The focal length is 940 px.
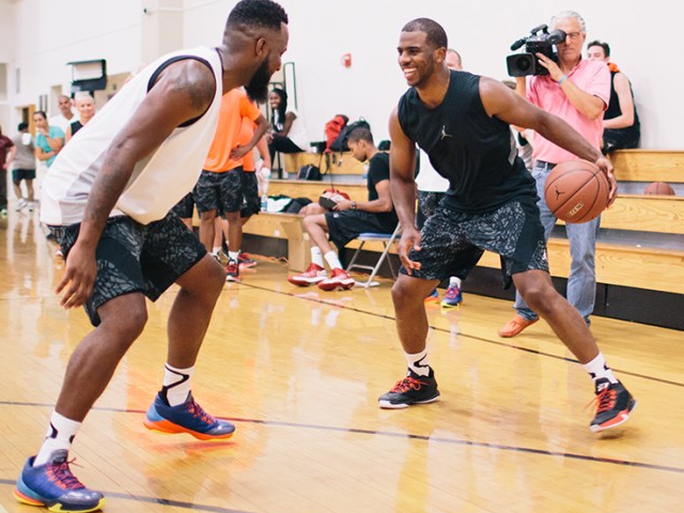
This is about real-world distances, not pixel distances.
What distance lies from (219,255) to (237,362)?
4129mm

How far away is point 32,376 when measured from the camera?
4.47 metres

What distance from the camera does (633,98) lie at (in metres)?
7.36

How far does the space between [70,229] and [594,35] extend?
6.00 m

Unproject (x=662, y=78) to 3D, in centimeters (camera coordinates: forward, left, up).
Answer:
(733, -248, 138)

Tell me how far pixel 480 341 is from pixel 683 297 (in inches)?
61.9

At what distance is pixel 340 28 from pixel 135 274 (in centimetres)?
854

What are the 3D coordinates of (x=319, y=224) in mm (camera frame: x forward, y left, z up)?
(7892, 193, 264)

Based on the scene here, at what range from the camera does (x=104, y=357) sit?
2.75 metres

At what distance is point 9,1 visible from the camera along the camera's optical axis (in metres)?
22.3

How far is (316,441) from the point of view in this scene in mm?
3543

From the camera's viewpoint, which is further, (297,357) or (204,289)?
(297,357)

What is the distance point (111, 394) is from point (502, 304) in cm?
387

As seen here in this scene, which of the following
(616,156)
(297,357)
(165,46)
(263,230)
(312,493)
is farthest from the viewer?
(165,46)

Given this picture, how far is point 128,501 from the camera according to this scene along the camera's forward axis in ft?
9.40

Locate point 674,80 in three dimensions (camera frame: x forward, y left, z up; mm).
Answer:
(7233, -2543, 1343)

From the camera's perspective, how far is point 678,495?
3.01 m

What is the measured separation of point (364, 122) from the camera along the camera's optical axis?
9338mm

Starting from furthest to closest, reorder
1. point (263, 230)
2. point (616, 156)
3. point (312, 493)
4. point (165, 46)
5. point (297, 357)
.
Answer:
point (165, 46) → point (263, 230) → point (616, 156) → point (297, 357) → point (312, 493)

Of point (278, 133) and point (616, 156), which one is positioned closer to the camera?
point (616, 156)

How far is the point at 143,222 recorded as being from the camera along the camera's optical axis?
2.99 metres

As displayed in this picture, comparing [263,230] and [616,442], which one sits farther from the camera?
[263,230]

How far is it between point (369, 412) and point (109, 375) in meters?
1.48
